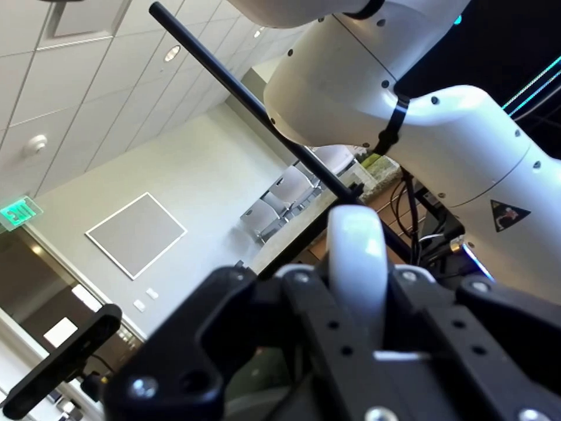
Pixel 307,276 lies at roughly 0.12 metres from the camera.
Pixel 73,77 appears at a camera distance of 3.42 metres.
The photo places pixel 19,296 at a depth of 4.76 metres.
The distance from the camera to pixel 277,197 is 5.67 metres.
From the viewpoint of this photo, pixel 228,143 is 6.72 metres away.
